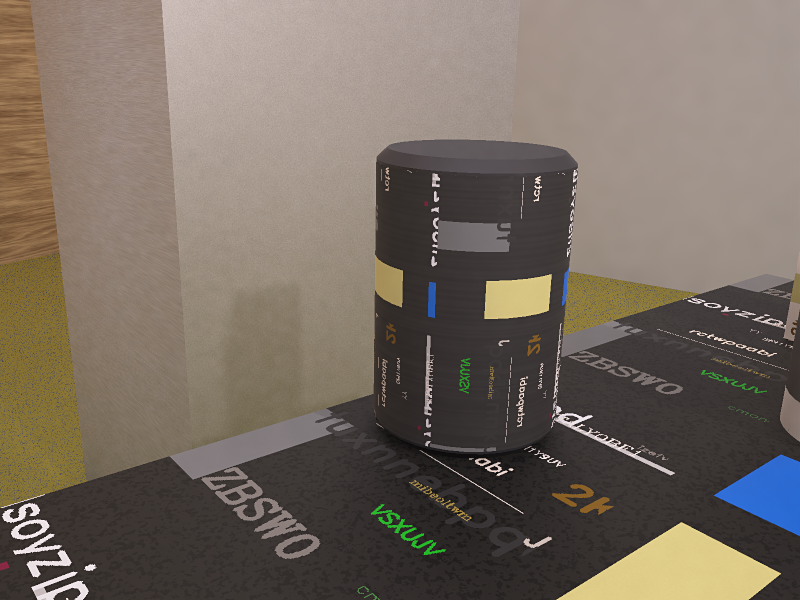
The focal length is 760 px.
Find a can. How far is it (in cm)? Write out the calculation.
Pixel: (470, 292)
Endpoints: (375, 297), (565, 300)
Apparent span = √((565 - 375)² + (300 - 297)²) = 190 px
Actual span ≈ 7.0 cm
Depth = focal length × actual span / apparent span = 760 × 7.0 / 190 = 28.0 cm
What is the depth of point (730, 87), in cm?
244.1
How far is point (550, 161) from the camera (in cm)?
25.7
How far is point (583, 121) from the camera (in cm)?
273.1
